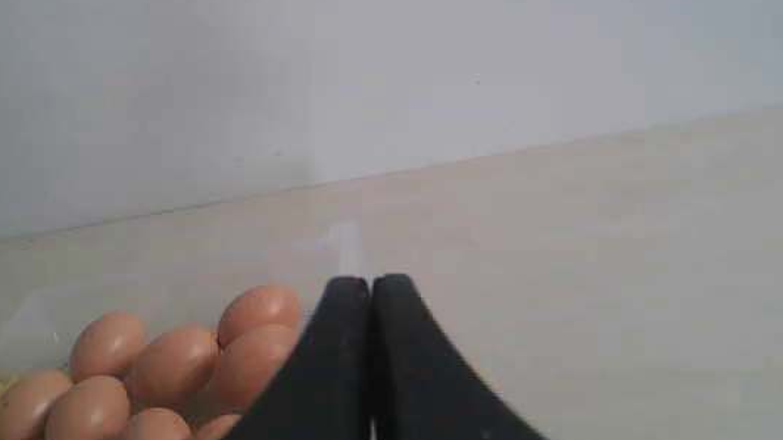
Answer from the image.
| Gripper-view vertical move to the eggs | down |
| the eggs L/R | left |
| end effector to the eggs axial (m) | 0.264 |
